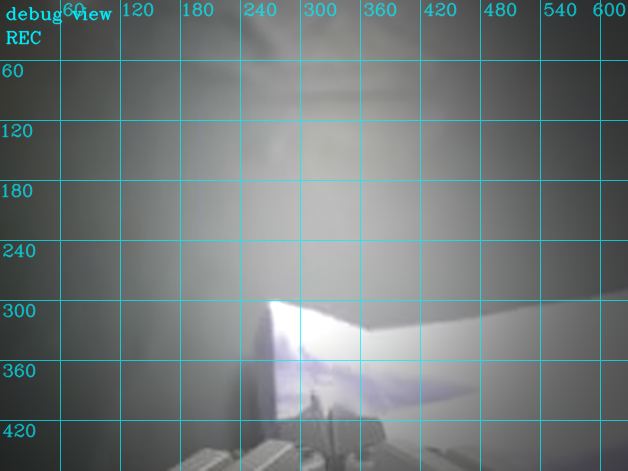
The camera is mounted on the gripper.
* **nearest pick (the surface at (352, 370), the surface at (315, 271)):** The surface at (352, 370).
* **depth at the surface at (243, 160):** 15.7 in.
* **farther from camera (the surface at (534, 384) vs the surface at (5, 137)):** The surface at (5, 137).
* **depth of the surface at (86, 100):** 17.4 in.
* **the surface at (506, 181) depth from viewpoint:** 15.3 in.
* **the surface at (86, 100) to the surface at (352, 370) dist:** 10.3 in.
